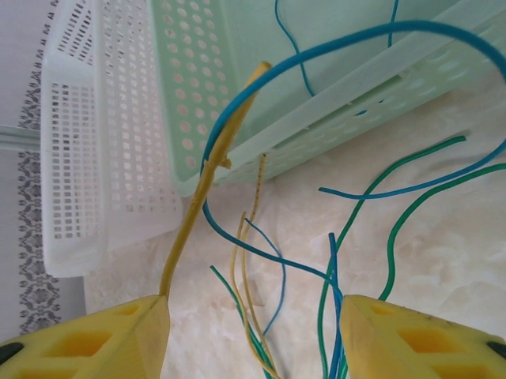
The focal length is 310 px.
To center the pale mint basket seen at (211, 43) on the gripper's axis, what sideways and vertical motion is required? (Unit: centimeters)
It's 3.9 cm left and 7.3 cm up in the gripper's frame.
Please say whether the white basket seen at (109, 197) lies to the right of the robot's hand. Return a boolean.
false
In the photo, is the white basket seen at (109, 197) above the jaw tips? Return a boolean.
True.
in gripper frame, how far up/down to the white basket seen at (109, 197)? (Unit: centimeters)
The gripper's vertical error to the white basket seen at (109, 197), expressed in its own frame, is 5.0 cm down.
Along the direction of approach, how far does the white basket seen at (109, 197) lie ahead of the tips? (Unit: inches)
Around 6.9 in forward.
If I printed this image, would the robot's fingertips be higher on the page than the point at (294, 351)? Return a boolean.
True.
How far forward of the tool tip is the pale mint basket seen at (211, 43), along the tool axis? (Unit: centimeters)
The pale mint basket seen at (211, 43): 25.4 cm.
